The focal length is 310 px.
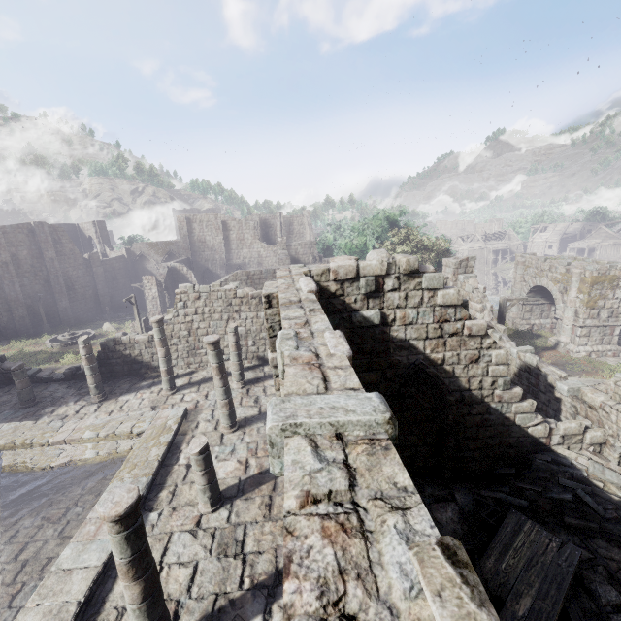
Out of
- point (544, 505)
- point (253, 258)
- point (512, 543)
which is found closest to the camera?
point (512, 543)

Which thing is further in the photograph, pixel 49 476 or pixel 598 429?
pixel 49 476

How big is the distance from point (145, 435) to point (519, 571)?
480 inches

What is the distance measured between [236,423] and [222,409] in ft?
3.13

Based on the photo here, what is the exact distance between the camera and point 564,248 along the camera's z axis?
65750 millimetres

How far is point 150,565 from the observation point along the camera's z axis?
5.29 meters

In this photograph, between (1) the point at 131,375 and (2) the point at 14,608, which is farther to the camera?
(1) the point at 131,375

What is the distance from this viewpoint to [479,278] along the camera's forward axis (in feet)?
235

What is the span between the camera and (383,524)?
49.4 inches

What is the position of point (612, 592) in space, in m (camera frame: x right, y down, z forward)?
(6.46, 6.02, 6.64)

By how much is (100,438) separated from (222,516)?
6.93m

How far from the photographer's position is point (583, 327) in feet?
65.7

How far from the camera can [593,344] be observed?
20.4m

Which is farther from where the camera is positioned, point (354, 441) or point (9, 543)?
point (9, 543)

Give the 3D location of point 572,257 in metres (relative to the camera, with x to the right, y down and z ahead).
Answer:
(19.56, -3.94, 23.14)

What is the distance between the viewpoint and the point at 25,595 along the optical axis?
7453mm

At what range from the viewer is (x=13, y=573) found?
7.94m

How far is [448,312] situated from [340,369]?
20.1ft

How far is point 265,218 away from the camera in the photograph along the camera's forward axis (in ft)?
182

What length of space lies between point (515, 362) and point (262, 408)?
36.9ft

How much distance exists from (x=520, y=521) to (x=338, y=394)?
334 inches

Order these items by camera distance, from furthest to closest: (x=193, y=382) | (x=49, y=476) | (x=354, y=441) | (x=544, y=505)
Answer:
(x=193, y=382), (x=49, y=476), (x=544, y=505), (x=354, y=441)

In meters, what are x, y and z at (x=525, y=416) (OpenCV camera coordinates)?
(6.25, 3.09, 9.03)
